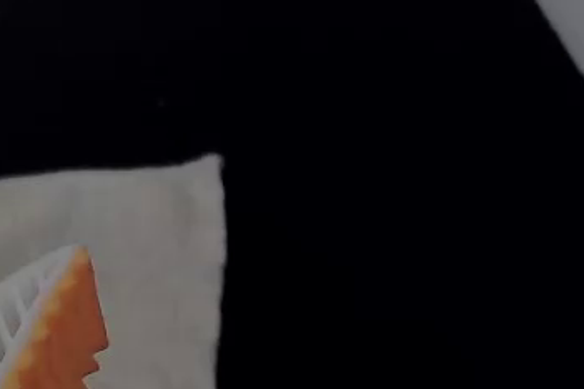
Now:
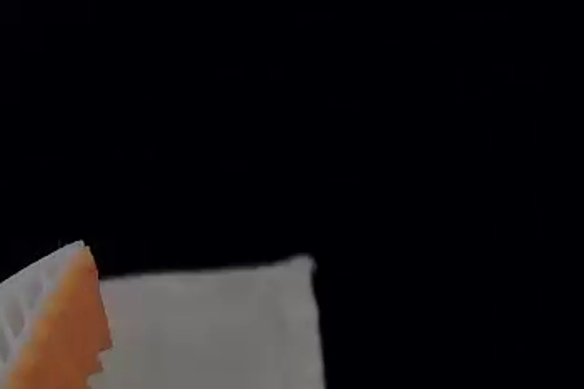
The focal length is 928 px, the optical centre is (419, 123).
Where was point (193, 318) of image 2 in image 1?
[106, 198]
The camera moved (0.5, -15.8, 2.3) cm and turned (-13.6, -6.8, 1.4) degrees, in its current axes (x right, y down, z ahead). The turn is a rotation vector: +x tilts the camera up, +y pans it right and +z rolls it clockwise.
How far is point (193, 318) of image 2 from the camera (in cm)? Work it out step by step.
In image 1: (106, 198)
Lens distortion: too large to triangulate
Estimated depth ~ 42.2 cm
